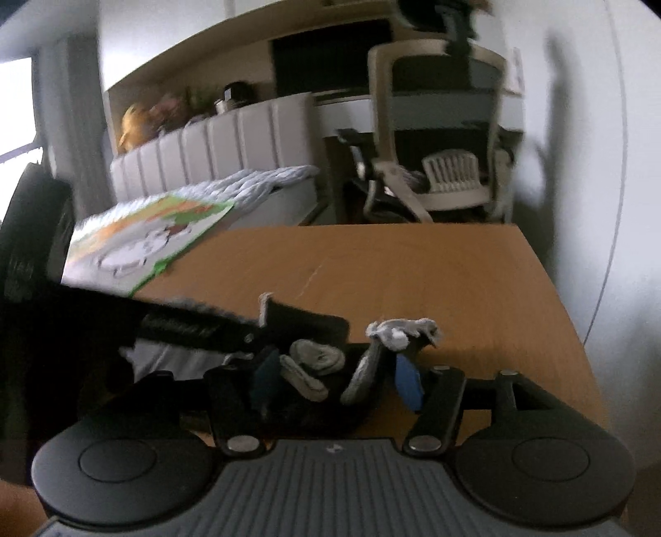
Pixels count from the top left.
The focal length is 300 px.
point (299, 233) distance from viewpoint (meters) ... 0.483
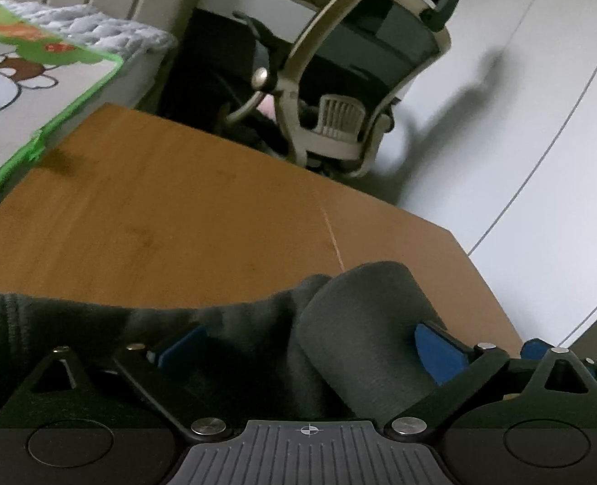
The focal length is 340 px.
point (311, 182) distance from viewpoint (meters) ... 0.400
